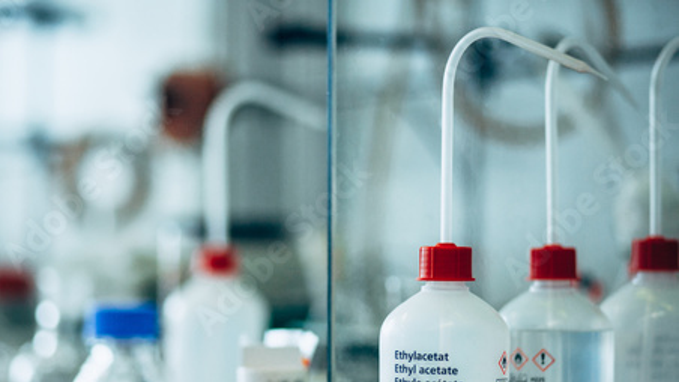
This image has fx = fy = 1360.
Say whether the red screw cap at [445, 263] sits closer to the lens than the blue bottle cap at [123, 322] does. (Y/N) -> Y
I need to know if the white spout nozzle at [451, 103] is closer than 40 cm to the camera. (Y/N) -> N
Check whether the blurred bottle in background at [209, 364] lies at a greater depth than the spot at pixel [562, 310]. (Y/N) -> Y
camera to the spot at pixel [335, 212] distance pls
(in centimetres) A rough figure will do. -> 88 cm
